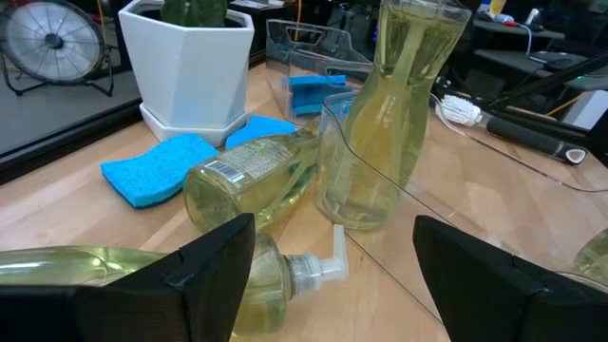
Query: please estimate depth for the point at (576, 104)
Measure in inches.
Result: 38.2
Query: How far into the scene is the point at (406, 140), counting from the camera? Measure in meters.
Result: 0.276
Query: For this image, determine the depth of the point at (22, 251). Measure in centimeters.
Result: 15.2
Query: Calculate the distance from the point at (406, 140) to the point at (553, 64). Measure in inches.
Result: 44.9
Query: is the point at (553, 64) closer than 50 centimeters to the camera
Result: no
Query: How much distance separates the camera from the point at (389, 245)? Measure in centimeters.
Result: 30.0
